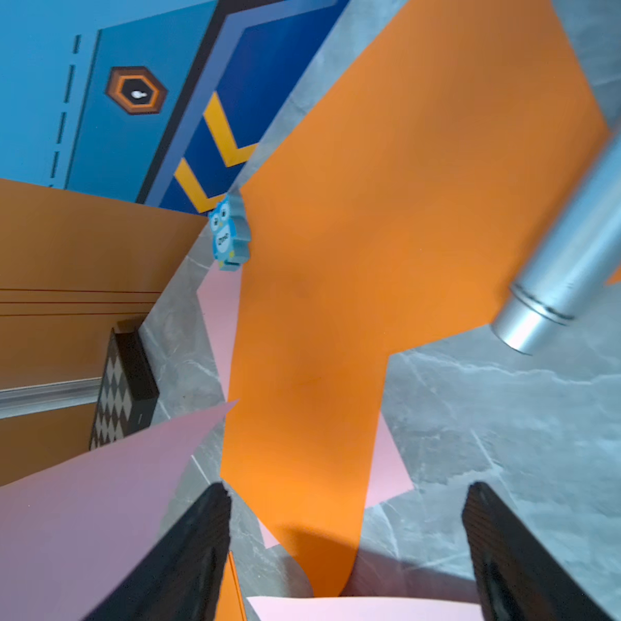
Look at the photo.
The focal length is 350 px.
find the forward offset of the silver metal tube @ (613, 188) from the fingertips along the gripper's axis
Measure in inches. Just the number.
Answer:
3.2
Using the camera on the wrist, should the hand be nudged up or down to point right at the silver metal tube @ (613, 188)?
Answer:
up
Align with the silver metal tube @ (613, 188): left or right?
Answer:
right
